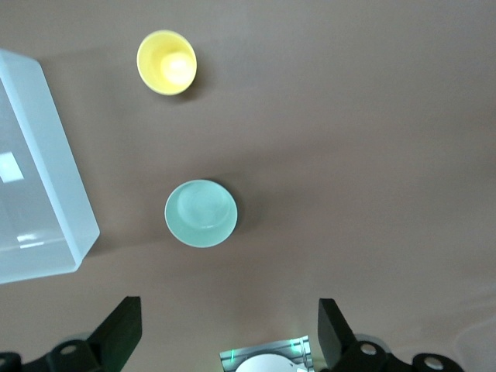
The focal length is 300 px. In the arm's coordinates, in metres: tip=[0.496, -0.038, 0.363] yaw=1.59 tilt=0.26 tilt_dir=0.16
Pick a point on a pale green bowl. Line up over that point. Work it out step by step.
Pale green bowl: at (200, 213)
Where the gripper would land: (235, 154)
Error right in the picture ≈ -0.066 m
Error up in the picture ≈ -0.105 m
Picture right, in the arm's axes = (cos(yaw), sin(yaw)) = (cos(1.59), sin(1.59)) = (-0.019, 1.000)
Picture up, in the arm's axes = (-sin(yaw), cos(yaw)) = (-1.000, -0.019)
Move = error right · picture right + error up · picture up = -0.066 · (-0.019, 1.000) + (-0.105) · (-1.000, -0.019) = (0.106, -0.064) m
New position = tip + move = (0.496, -0.038) + (0.106, -0.064) = (0.602, -0.102) m
Length of the move = √(0.106² + (-0.064)²) = 0.124 m
Lined up to begin with (within 0.02 m)? 0.124 ≥ 0.02, so no
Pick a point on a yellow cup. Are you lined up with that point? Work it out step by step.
Yellow cup: at (166, 60)
Where the gripper would land: (235, 154)
Error right in the picture ≈ -0.098 m
Error up in the picture ≈ 0.149 m
Picture right, in the arm's axes = (cos(yaw), sin(yaw)) = (cos(1.59), sin(1.59)) = (-0.019, 1.000)
Picture up, in the arm's axes = (-sin(yaw), cos(yaw)) = (-1.000, -0.019)
Move = error right · picture right + error up · picture up = -0.098 · (-0.019, 1.000) + 0.149 · (-1.000, -0.019) = (-0.147, -0.101) m
New position = tip + move = (0.496, -0.038) + (-0.147, -0.101) = (0.349, -0.139) m
Length of the move = √((-0.147)² + (-0.101)²) = 0.178 m
Lined up (within 0.02 m)? 0.178 ≥ 0.02, so no
